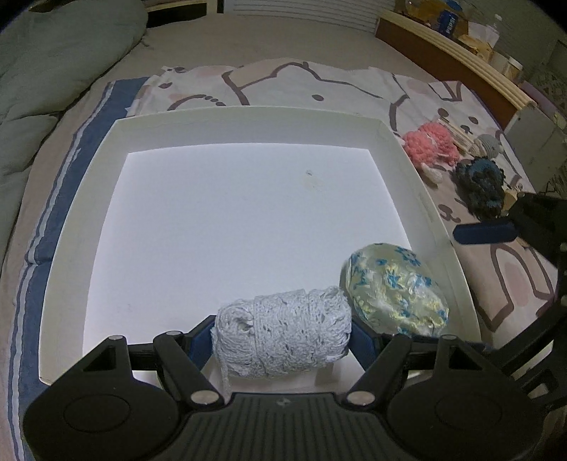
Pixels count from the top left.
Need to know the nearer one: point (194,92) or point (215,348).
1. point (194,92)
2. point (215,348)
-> 2.
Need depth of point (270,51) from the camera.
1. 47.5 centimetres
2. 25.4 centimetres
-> 1.
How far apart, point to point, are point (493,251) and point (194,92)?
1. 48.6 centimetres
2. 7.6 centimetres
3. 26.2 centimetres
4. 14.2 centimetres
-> 1.
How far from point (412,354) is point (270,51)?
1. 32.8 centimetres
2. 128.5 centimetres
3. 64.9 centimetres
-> 3.
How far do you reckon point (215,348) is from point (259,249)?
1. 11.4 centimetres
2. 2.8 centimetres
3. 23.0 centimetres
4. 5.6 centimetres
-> 1.
